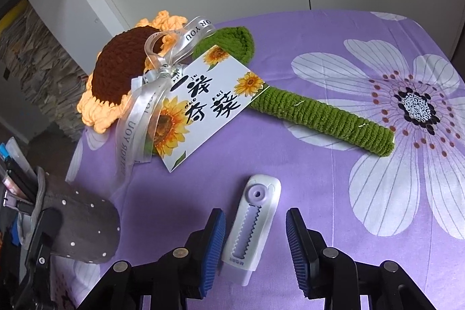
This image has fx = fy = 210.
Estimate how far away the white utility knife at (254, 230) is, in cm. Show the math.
True span ~ 2.5 cm
Edges: (233, 222), (268, 235)
Span in pixels = sqrt((268 - 233)**2 + (235 - 222)**2) = 37 px
Depth = focal length * true span / span in pixels = 210 * 2.5 / 37 = 14.2 cm
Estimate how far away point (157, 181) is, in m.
0.184
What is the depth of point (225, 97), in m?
0.171
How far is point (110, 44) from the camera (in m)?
0.197
